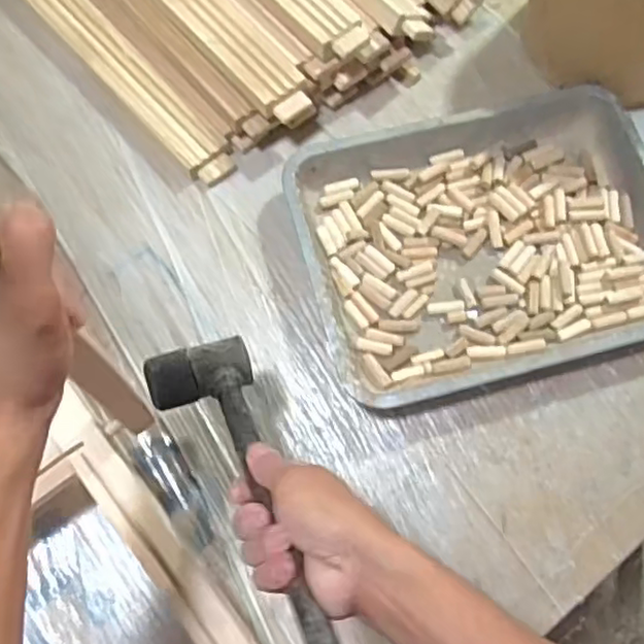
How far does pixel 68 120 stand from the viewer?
0.77 meters

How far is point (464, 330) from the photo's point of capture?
2.235ft

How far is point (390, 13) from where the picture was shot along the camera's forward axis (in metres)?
0.72

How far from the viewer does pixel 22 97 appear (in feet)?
2.58

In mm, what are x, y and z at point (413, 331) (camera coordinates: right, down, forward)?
(95, 10, 682)

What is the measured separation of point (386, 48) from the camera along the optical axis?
0.75 metres

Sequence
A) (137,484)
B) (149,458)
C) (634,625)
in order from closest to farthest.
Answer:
(137,484)
(149,458)
(634,625)

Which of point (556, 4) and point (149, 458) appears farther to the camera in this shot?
point (556, 4)

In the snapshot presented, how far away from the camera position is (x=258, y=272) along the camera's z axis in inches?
28.02

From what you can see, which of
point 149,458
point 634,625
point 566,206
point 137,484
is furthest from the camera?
point 634,625

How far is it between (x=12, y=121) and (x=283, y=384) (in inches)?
17.09

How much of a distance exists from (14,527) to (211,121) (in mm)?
524

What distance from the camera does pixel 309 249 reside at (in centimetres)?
67.3

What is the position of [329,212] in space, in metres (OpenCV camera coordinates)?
(0.009, -0.117, 0.723)

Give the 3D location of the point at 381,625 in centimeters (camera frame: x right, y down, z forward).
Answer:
(3.7, 18.8, 40.6)

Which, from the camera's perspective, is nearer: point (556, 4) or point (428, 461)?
point (428, 461)

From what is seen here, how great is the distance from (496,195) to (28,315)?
1.792 ft

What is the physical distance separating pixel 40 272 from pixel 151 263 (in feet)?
1.35

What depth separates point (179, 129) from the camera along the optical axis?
0.75 m

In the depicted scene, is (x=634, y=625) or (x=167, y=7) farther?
(x=634, y=625)

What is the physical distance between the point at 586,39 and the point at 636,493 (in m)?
0.48

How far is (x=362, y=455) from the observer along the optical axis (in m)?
0.65

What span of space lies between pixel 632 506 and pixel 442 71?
0.53m
